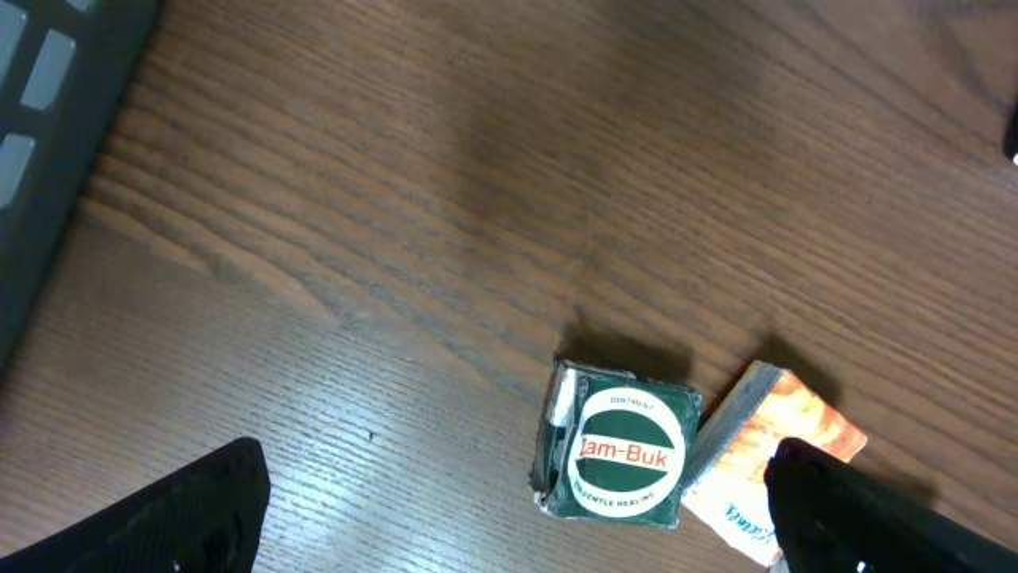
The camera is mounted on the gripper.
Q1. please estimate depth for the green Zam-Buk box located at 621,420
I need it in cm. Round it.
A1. About 21 centimetres.

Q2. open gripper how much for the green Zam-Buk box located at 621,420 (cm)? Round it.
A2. Around 6 centimetres, I'd say.

